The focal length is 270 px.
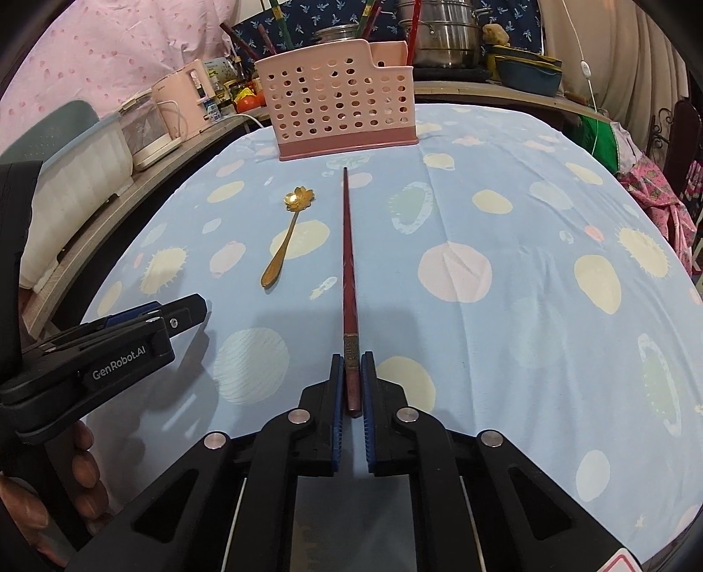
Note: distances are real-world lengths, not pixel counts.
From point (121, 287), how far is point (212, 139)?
45.1 centimetres

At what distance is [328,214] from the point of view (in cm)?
21.6

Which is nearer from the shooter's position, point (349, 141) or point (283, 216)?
point (283, 216)

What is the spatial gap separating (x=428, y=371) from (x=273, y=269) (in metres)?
0.120

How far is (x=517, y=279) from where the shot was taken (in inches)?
5.58

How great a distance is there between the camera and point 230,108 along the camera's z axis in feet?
2.561

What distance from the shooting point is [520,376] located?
10.7 cm

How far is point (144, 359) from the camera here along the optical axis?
0.085 meters

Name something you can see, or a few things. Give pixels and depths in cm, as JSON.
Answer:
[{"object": "blue dotted tablecloth", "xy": [527, 246], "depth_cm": 15.6}, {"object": "dark red chopstick", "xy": [349, 263], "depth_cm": 16.9}, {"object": "gold flower-bowled spoon", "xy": [286, 244], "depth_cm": 20.0}, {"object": "pink perforated utensil basket", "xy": [343, 105], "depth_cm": 26.9}]

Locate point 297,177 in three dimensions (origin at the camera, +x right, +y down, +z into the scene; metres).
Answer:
(-0.062, -0.130, 0.278)

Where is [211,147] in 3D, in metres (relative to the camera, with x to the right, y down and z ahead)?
(-0.335, -0.348, 0.509)

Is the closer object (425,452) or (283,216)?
(425,452)

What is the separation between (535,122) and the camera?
36.4 centimetres

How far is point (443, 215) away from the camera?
0.189 metres

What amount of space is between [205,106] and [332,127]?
2.329 feet

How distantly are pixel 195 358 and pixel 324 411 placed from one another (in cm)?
10.9

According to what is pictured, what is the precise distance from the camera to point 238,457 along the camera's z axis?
2.50 inches
